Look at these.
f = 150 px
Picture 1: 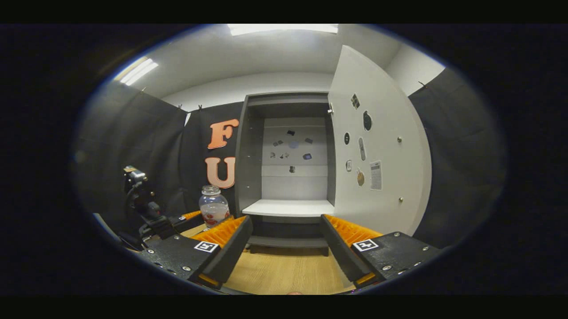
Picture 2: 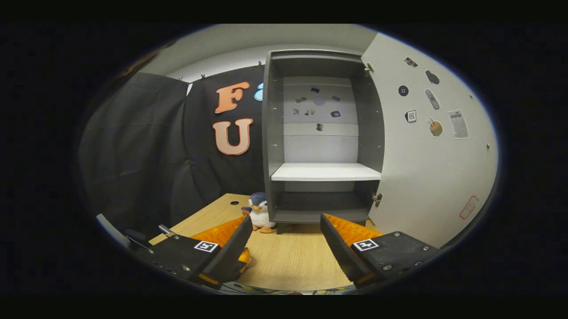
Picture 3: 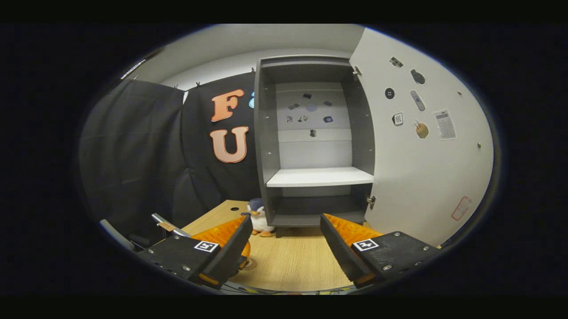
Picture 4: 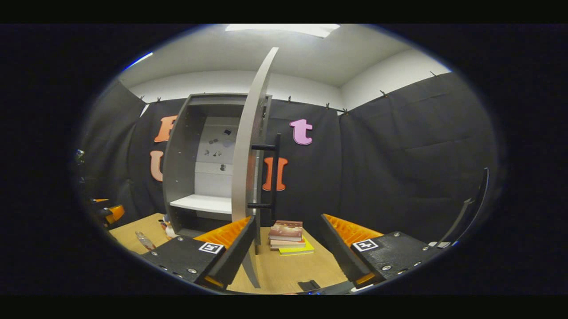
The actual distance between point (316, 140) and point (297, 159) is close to 26 cm.
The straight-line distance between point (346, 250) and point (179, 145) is 68 cm.
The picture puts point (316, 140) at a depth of 122 cm.
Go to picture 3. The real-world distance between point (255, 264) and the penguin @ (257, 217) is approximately 24 cm.
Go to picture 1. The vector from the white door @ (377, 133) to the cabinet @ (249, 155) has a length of 52 cm.
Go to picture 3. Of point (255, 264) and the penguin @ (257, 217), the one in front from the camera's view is point (255, 264).
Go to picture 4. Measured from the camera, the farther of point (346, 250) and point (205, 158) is point (205, 158).
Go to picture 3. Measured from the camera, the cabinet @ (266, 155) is 47 cm away.
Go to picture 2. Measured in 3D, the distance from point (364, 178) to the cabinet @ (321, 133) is 35 cm.
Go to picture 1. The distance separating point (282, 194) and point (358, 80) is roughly 71 cm.
